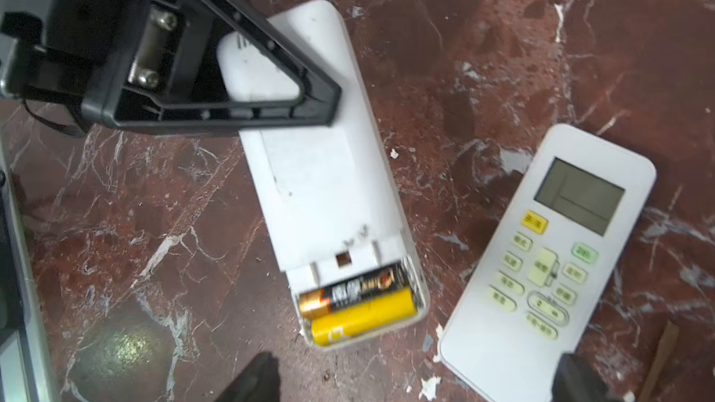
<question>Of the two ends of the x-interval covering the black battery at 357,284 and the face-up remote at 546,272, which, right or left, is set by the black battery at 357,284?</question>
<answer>Left.</answer>
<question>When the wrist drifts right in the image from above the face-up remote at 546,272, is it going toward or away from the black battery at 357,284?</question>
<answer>Away from.</answer>
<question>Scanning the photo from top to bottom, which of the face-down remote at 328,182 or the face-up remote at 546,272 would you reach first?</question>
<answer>The face-down remote.</answer>
